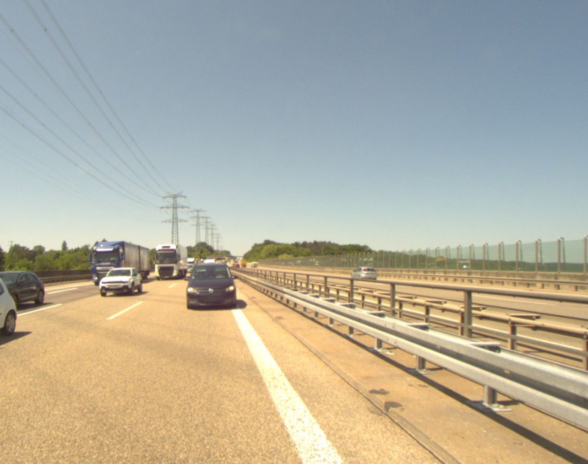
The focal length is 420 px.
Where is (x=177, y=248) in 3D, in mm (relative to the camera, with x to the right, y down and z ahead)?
(-12961, 1808, 43710)

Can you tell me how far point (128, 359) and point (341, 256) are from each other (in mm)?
77069

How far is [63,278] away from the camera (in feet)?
126

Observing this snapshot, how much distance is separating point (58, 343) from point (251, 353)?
452 cm

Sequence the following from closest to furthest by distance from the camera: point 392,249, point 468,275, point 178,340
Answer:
point 178,340
point 468,275
point 392,249

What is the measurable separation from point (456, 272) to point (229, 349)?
40.9m

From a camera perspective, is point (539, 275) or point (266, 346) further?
point (539, 275)

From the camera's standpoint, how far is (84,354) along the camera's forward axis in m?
7.19

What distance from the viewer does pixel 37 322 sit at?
1166 centimetres

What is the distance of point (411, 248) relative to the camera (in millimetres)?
54631

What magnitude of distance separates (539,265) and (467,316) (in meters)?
30.2

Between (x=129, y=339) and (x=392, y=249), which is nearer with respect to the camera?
(x=129, y=339)

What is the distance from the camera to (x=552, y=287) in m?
33.6

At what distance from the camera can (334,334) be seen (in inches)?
353

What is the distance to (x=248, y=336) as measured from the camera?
927 centimetres

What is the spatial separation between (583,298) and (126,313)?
24.0 m

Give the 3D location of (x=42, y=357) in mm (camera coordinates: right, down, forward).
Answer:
(-4709, 2322, 6821)

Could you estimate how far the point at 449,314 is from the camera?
8966mm

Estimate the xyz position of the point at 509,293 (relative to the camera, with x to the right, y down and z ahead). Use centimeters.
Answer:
(1249, 387, 2835)

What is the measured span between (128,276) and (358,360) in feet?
62.4

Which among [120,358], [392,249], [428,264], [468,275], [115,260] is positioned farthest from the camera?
[392,249]

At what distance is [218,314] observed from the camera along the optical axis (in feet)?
43.8

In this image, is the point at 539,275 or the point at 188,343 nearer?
the point at 188,343
